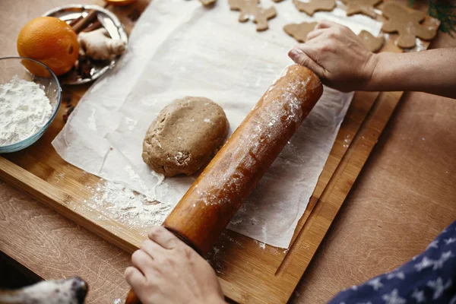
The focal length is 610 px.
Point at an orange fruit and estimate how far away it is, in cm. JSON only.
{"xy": [49, 45], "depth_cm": 80.9}
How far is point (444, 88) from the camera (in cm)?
77.7
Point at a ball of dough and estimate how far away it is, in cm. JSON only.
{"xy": [185, 136], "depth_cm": 78.4}
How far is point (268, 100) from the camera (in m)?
0.768
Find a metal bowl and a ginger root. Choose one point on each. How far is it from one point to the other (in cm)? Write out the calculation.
Metal bowl: at (105, 23), depth ≈ 90.3 cm
Ginger root: at (99, 45), depth ≈ 85.3 cm
Gap across the image ≈ 4.0 cm
Depth gap = 90.3 − 85.3 = 5.0 cm
Straight-line distance = √(gap across the image² + depth gap²) = √(4.0² + 5.0²) = 6.4 cm
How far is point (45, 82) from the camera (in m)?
0.834
